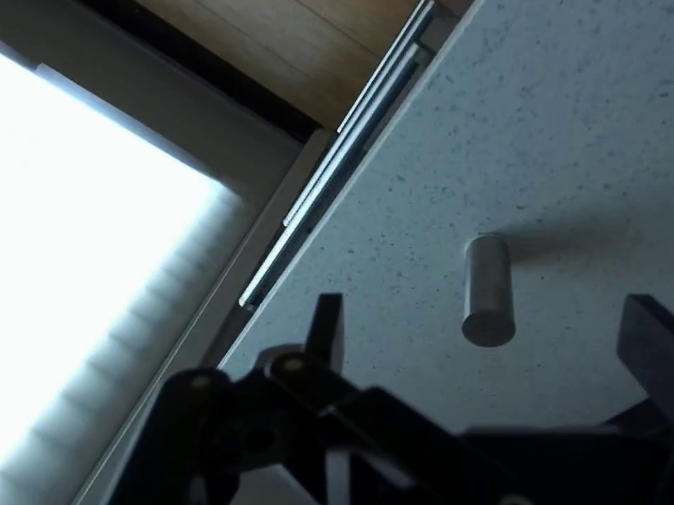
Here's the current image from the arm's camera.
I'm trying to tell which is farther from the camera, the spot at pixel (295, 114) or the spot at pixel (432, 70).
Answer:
the spot at pixel (295, 114)
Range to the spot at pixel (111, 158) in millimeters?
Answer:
974 mm
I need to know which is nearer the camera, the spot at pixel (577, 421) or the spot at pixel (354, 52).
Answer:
the spot at pixel (577, 421)
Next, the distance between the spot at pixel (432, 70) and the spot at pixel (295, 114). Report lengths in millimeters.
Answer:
1120 mm
